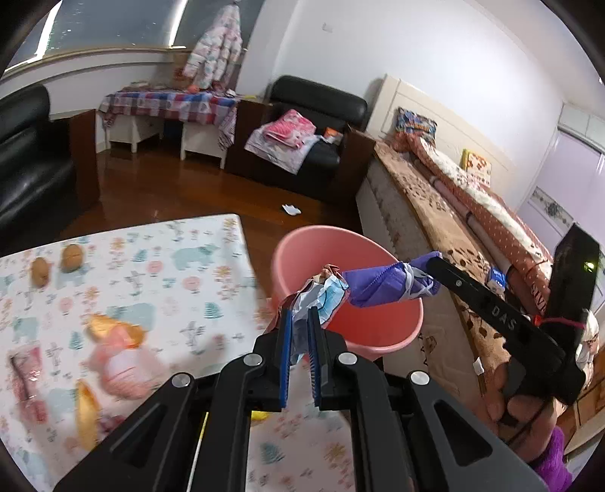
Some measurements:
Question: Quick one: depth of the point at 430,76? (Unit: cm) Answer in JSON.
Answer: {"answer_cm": 136.5}

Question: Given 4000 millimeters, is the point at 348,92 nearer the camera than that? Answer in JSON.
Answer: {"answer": true}

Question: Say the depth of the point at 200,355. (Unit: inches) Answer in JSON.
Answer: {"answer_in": 8.1}

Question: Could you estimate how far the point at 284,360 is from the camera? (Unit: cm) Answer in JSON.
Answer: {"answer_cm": 7.8}

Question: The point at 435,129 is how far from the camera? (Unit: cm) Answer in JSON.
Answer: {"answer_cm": 152.0}

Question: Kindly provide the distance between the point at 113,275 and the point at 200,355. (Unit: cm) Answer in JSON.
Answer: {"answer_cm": 15.6}

